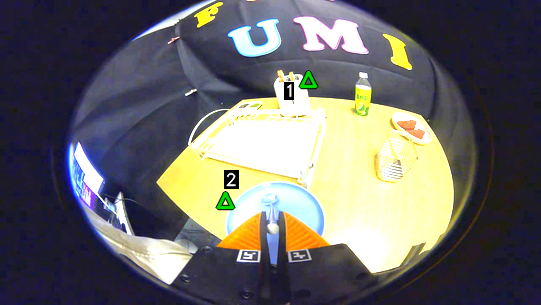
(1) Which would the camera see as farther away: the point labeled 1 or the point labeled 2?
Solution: the point labeled 1
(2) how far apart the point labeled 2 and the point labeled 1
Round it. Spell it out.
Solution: seventy-six centimetres
